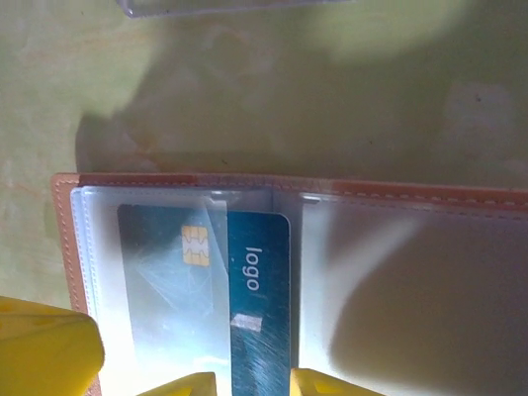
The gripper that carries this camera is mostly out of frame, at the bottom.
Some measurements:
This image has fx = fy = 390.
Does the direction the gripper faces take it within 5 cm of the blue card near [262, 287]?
Yes
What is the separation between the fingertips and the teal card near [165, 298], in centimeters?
4 cm
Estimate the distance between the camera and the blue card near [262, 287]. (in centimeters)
10 cm
